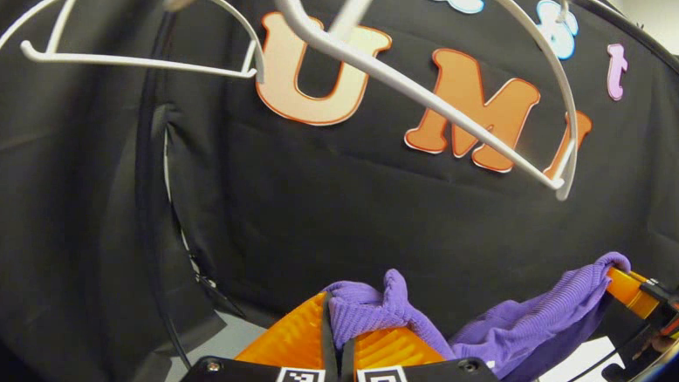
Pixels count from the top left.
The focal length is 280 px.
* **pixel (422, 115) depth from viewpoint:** 26 in
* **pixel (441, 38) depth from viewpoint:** 22 in
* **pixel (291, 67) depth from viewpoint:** 25 in
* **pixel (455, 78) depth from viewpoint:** 24 in
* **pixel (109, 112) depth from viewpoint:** 18 in
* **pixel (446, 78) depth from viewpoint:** 24 in
